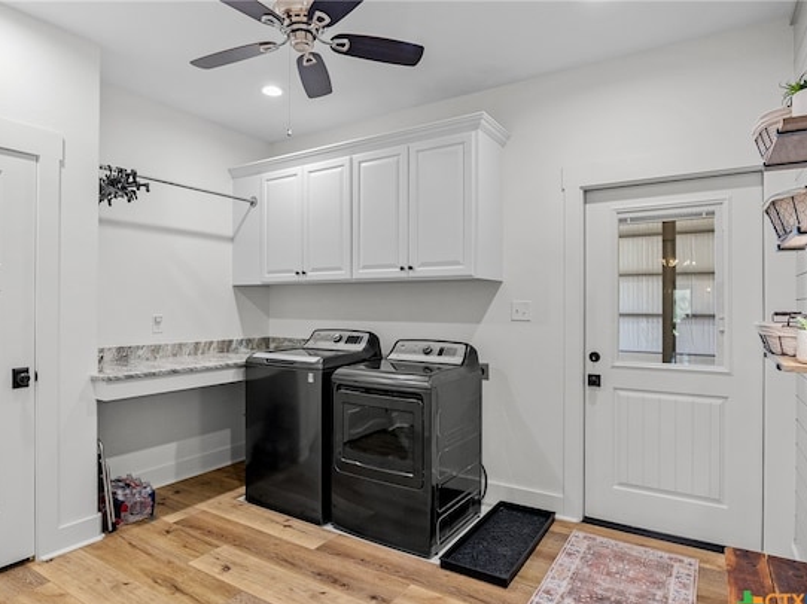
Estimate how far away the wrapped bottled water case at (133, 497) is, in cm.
309.6
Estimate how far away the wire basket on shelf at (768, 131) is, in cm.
171.5
